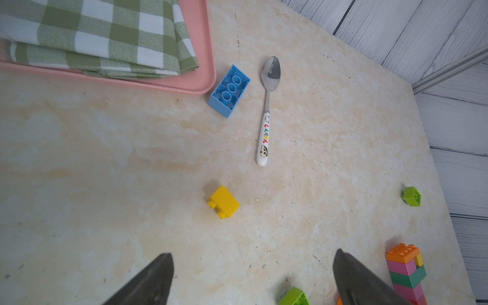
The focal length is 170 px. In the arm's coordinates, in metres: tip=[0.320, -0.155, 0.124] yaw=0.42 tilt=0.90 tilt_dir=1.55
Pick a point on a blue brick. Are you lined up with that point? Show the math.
Blue brick: at (224, 98)
Going straight down, the gripper lands at: (201, 240)
Offset right in the picture ≈ 0.010 m
Offset up in the picture ≈ 0.159 m
Picture right, in the arm's axes = (cos(yaw), sin(yaw)) = (cos(0.42), sin(0.42)) = (0.913, 0.408)
Picture up, in the arm's axes = (-sin(yaw), cos(yaw)) = (-0.408, 0.913)
Move = offset right × picture right + offset up × picture up = 0.010 × (0.913, 0.408) + 0.159 × (-0.408, 0.913) = (-0.056, 0.149) m
Goal = tip + move = (0.320, -0.155) + (-0.056, 0.149) = (0.264, -0.006) m
Distance to move = √((-0.056)² + 0.149²) = 0.159 m
Lined up (within 0.02 m)? 0.159 ≥ 0.02, so no
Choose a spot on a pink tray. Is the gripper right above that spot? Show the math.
Pink tray: at (195, 81)
Going straight down, the gripper lands at: (201, 240)
Offset right in the picture ≈ -0.026 m
Offset up in the picture ≈ 0.186 m
Picture right, in the arm's axes = (cos(yaw), sin(yaw)) = (cos(0.42), sin(0.42)) = (0.913, 0.408)
Picture up, in the arm's axes = (-sin(yaw), cos(yaw)) = (-0.408, 0.913)
Move = offset right × picture right + offset up × picture up = -0.026 × (0.913, 0.408) + 0.186 × (-0.408, 0.913) = (-0.100, 0.159) m
Goal = tip + move = (0.320, -0.155) + (-0.100, 0.159) = (0.220, 0.004) m
Distance to move = √((-0.100)² + 0.159²) = 0.188 m
Lined up (within 0.02 m)? 0.188 ≥ 0.02, so no
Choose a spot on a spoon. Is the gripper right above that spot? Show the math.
Spoon: at (272, 71)
Going straight down, the gripper lands at: (201, 240)
Offset right in the picture ≈ 0.091 m
Offset up in the picture ≈ 0.242 m
Picture right, in the arm's axes = (cos(yaw), sin(yaw)) = (cos(0.42), sin(0.42)) = (0.913, 0.408)
Picture up, in the arm's axes = (-sin(yaw), cos(yaw)) = (-0.408, 0.913)
Move = offset right × picture right + offset up × picture up = 0.091 × (0.913, 0.408) + 0.242 × (-0.408, 0.913) = (-0.016, 0.258) m
Goal = tip + move = (0.320, -0.155) + (-0.016, 0.258) = (0.304, 0.103) m
Distance to move = √((-0.016)² + 0.258²) = 0.258 m
Lined up (within 0.02 m)? 0.258 ≥ 0.02, so no
